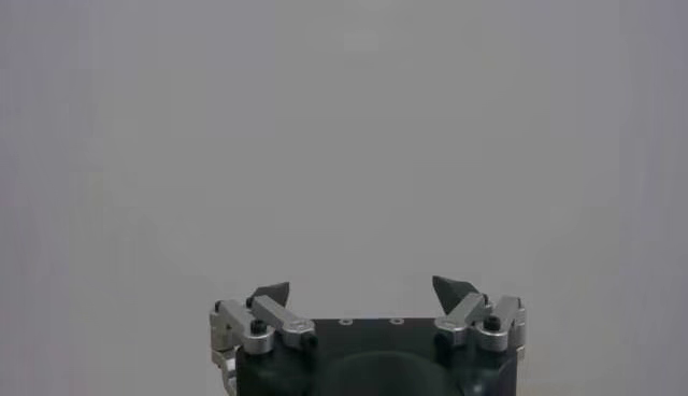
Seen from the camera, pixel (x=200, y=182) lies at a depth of 42.0 cm.
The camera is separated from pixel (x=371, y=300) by 44.3 cm.
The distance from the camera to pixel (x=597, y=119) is 44.7 cm.
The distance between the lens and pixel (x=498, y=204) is 44.6 cm.
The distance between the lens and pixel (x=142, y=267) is 42.1 cm.
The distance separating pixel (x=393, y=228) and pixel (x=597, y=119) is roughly 29.5 cm.
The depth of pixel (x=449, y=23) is 42.7 cm.
